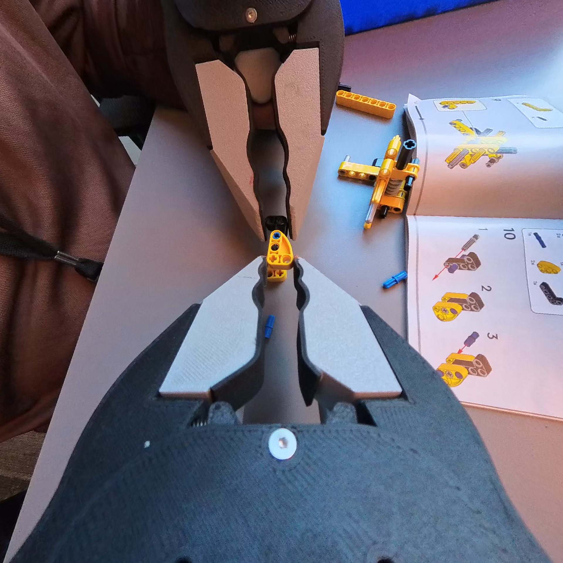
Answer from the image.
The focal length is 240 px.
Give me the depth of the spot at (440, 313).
approximately 5.8 inches

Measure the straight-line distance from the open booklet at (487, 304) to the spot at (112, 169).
approximately 14.1 inches

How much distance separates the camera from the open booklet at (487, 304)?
approximately 5.7 inches

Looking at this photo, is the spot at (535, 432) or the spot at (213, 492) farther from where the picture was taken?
the spot at (535, 432)

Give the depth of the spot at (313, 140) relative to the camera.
approximately 5.4 inches

